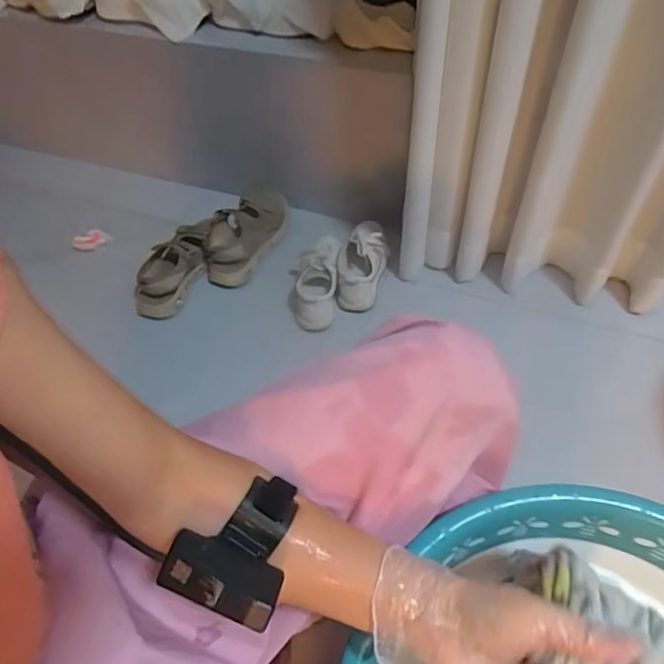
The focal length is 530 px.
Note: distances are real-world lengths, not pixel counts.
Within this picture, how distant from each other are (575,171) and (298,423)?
0.86 metres

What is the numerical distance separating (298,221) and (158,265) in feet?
1.09

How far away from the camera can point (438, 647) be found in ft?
1.07

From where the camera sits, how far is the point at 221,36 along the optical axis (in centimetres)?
99.1

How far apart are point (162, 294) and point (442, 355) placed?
2.618 feet

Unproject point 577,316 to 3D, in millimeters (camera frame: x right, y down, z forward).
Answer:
(469, -29, 1004)

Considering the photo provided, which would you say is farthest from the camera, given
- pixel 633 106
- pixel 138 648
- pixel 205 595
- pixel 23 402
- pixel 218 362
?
pixel 218 362

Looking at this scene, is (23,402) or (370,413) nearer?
(23,402)

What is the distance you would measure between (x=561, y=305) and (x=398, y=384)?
759mm

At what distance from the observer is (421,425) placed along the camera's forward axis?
0.37 meters

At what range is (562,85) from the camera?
0.91 metres

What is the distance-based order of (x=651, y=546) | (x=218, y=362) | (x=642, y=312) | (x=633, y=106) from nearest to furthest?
(x=651, y=546)
(x=633, y=106)
(x=642, y=312)
(x=218, y=362)

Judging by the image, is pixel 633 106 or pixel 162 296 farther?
pixel 162 296

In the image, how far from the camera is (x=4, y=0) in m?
1.14

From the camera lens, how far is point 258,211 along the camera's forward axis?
1.15 meters

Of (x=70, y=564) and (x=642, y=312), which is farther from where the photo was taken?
(x=642, y=312)

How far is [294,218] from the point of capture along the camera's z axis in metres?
1.24

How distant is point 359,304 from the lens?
3.348 feet

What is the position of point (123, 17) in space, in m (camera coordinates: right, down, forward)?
(-0.415, -0.625, 1.045)

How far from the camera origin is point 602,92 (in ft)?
2.88

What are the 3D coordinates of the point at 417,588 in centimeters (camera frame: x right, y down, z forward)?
(5.5, 16.4, 33.6)

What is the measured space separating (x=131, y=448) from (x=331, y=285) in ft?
2.36

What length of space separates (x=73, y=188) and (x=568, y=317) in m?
1.15
